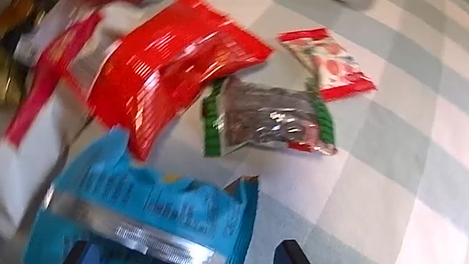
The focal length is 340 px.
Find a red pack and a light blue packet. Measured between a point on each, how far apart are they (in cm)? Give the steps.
Red pack: pixel (157, 71), depth ≈ 17.5 cm
Light blue packet: pixel (172, 238), depth ≈ 13.8 cm
Difference across the image ≈ 8.0 cm
Depth difference = 17.5 − 13.8 = 3.7 cm
Total distance = √(difference across the image² + depth difference²) = √(8.0² + 3.7²) = 8.8 cm
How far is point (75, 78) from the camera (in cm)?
17.5
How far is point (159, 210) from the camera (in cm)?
14.1
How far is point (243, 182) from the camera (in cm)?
16.5
